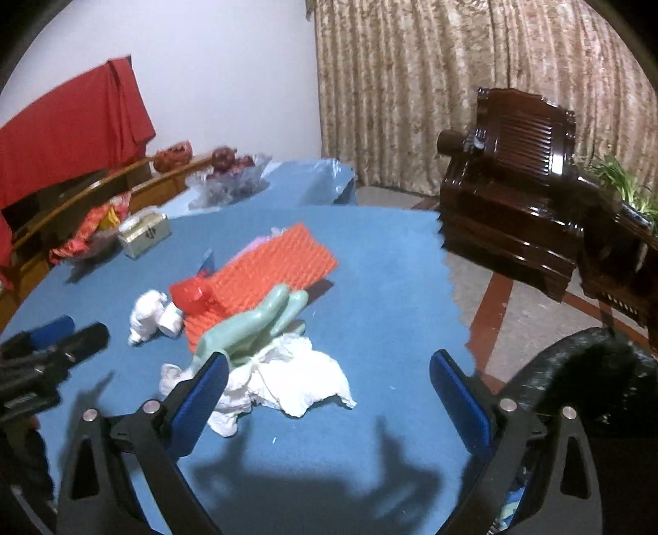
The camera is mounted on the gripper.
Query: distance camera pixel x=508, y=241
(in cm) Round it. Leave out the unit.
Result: 95
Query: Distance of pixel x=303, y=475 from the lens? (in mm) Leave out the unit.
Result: 139
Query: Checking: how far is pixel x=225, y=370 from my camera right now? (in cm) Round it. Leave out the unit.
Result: 11
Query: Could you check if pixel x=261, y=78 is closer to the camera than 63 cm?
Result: No.
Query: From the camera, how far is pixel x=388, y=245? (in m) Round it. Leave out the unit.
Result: 0.37
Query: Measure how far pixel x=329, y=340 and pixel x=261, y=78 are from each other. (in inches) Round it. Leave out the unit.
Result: 88
